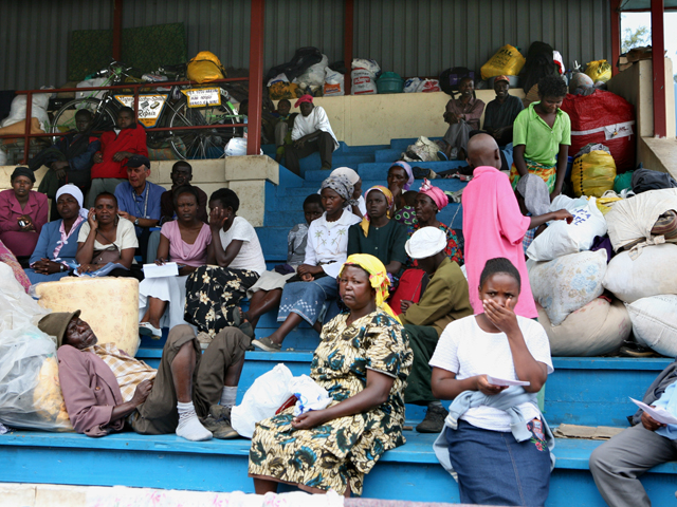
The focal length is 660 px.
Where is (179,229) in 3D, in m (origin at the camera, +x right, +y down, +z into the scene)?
(-1.38, -0.21, 5.74)

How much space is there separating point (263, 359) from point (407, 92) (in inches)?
297

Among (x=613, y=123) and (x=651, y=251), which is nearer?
(x=651, y=251)

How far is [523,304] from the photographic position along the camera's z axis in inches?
145

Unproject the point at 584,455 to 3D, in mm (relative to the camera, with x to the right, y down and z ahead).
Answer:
(1173, 967, 3141)

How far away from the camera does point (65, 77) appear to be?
41.1 ft

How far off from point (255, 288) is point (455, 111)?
5541 mm

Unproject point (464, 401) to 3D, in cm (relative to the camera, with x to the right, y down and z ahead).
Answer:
(58, 68, 302)

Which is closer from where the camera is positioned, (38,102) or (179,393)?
(179,393)

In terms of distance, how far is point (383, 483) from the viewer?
3.24 m

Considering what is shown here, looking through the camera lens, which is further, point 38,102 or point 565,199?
point 38,102

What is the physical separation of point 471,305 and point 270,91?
26.0 feet

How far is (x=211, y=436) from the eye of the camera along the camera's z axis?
3618mm

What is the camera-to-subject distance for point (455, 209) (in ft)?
22.9

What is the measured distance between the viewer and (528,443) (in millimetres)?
2944

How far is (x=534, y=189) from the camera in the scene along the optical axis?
19.3 ft

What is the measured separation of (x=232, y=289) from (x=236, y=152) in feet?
10.3

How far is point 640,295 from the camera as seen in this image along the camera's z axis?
4382 millimetres

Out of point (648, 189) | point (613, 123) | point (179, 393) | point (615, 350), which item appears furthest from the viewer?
point (613, 123)

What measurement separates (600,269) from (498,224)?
3.87 feet

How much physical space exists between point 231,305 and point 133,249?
3.95 feet

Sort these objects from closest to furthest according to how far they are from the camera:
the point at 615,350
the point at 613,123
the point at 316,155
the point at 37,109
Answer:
1. the point at 615,350
2. the point at 613,123
3. the point at 316,155
4. the point at 37,109

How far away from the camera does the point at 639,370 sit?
4062mm
